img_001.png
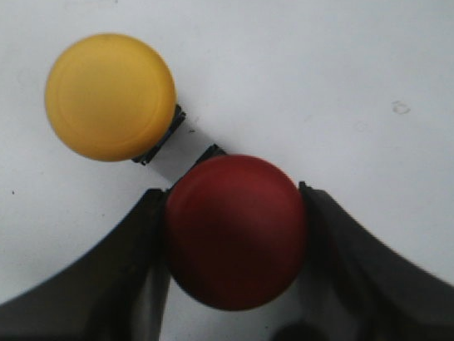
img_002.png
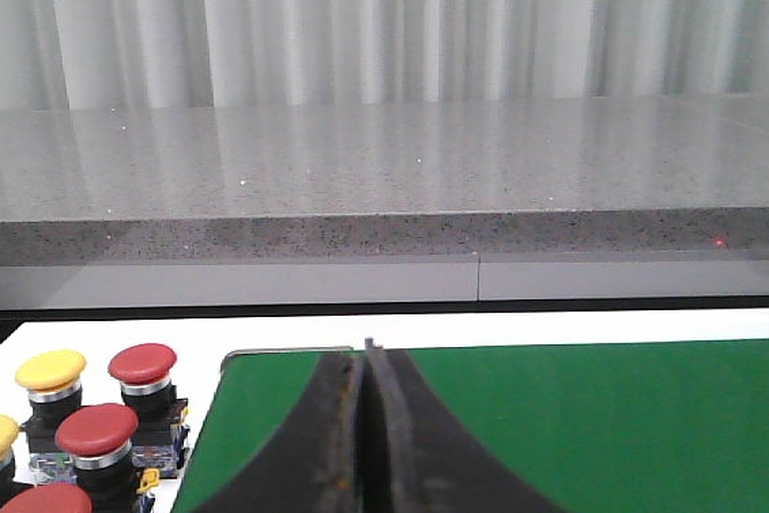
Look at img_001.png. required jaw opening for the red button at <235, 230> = 3.8 cm.
